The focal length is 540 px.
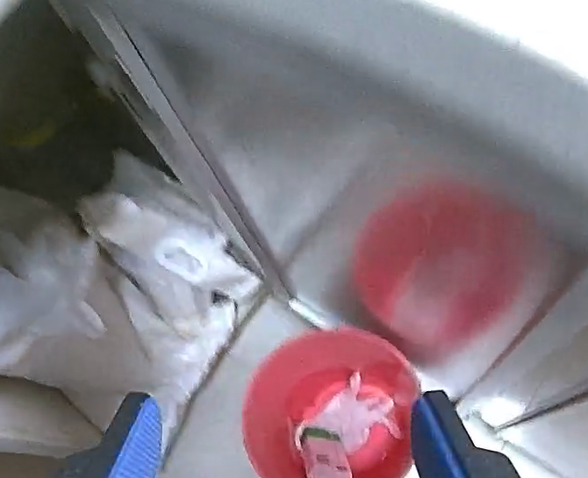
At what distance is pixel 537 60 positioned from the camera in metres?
0.105

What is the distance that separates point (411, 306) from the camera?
1.446 feet

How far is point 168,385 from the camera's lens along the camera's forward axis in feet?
2.340

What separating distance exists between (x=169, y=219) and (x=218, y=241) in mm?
77

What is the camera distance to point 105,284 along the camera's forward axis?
0.632m

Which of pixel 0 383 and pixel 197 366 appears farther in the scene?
pixel 197 366

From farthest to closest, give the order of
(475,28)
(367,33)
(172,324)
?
1. (172,324)
2. (367,33)
3. (475,28)

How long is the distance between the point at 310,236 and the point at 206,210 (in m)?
0.199

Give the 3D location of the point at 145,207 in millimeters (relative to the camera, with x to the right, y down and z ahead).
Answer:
(-168, -37, 596)

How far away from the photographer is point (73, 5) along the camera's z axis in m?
0.289

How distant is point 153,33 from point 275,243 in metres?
0.333

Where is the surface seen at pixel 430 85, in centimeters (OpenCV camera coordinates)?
(4.0, -4.5, 14.9)

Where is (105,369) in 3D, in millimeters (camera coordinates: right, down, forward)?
(-245, 169, 658)

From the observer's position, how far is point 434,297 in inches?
14.70

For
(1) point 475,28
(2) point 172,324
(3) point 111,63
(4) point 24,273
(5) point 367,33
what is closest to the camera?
(1) point 475,28

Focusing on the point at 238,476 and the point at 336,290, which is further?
the point at 238,476

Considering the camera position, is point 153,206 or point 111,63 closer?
point 111,63

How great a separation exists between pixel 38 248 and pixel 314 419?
443mm

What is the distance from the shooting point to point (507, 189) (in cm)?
17.6

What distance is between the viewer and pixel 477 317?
34.4 centimetres

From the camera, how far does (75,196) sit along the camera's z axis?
22.66 inches

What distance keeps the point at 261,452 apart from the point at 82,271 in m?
0.302

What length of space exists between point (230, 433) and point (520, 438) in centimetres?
43.9
